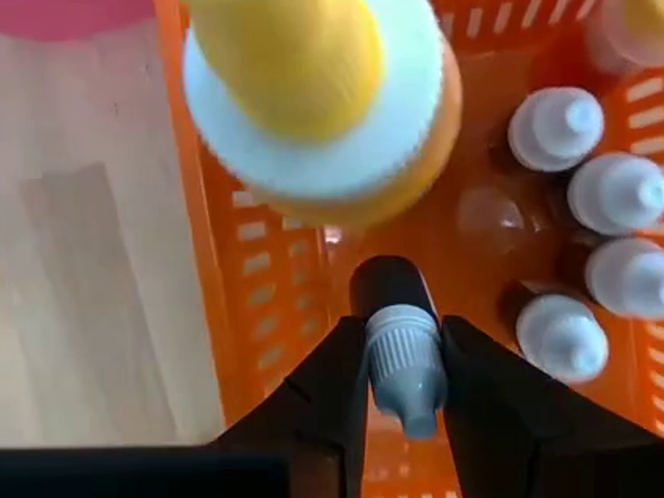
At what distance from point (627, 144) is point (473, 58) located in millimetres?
47

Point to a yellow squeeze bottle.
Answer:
(313,88)

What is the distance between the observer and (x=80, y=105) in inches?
6.26

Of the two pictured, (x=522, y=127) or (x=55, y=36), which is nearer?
(x=522, y=127)

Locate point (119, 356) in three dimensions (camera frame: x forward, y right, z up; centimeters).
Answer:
(16.4, -6.7, -3.4)

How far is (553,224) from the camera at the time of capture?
0.14 metres

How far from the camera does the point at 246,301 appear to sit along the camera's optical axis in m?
0.10

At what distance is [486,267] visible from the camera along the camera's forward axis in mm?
143

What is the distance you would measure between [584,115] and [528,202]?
4.6 centimetres

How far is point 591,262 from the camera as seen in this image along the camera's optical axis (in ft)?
0.37

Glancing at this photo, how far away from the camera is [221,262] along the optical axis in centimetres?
9.7

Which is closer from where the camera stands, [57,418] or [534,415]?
[534,415]

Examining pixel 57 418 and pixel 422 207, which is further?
pixel 57 418

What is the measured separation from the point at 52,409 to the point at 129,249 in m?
0.06

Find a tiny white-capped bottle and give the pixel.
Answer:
(403, 367)

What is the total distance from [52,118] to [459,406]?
0.15 meters

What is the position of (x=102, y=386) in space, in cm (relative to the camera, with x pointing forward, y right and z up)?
(16.6, -7.3, -4.4)

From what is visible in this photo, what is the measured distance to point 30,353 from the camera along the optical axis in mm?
169

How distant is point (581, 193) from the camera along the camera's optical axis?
107mm
